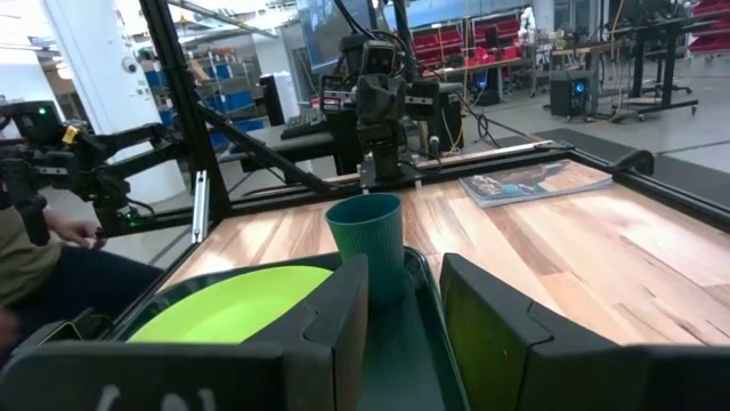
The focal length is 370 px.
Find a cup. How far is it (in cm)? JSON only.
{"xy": [366, 232], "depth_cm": 37.5}
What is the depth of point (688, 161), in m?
2.801
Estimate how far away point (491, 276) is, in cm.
8.6
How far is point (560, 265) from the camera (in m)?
0.420
